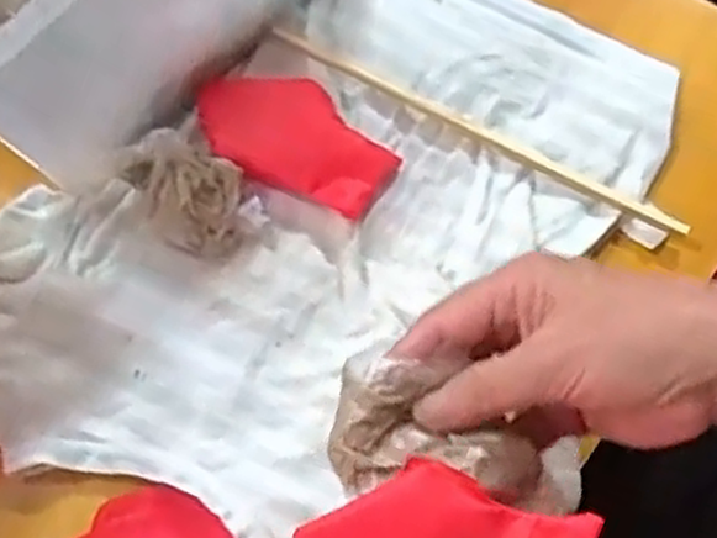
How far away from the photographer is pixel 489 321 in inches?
13.89

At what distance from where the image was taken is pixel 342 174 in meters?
0.463

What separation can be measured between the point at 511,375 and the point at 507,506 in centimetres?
4.8

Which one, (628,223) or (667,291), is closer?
(667,291)

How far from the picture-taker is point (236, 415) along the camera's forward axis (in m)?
0.431

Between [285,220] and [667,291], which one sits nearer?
[667,291]

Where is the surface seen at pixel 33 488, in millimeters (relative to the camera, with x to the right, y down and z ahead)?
(-145, 99, 430)

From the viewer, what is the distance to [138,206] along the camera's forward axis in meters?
0.473

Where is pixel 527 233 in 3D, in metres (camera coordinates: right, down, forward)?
(0.080, -0.016, 0.452)

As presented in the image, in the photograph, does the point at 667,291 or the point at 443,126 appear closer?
the point at 667,291

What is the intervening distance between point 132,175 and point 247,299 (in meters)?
0.077

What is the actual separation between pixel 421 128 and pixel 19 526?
265 mm

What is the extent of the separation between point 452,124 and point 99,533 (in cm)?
25.2

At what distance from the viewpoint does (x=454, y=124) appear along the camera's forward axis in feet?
1.551

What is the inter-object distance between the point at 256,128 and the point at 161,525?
19.4 cm

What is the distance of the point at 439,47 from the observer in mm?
498

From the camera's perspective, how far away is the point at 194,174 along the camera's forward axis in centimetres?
45.2

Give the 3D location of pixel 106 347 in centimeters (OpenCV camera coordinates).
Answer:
(-11.7, 3.7, 44.9)

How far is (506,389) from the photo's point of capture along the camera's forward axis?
34.1 cm

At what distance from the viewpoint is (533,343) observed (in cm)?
33.8

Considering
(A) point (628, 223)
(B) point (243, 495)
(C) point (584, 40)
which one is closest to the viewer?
(B) point (243, 495)

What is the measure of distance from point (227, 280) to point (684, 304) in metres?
0.221

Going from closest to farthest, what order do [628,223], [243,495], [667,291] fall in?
1. [667,291]
2. [243,495]
3. [628,223]
